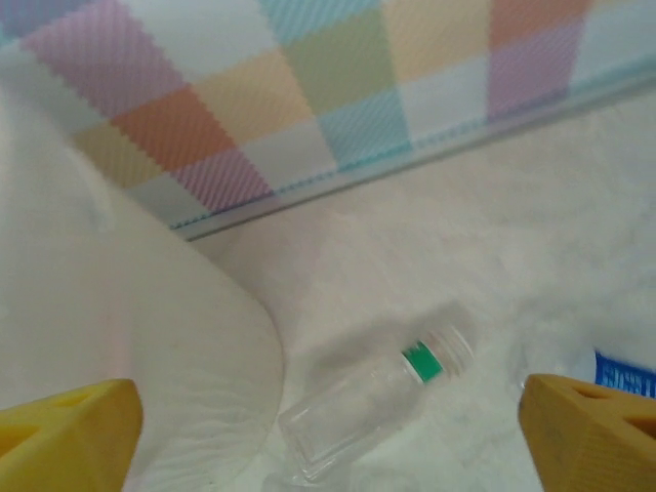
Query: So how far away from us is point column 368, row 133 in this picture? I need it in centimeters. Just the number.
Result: 44.2
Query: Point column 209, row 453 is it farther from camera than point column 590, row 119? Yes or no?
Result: No
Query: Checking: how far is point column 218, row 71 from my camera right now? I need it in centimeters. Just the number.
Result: 34.6
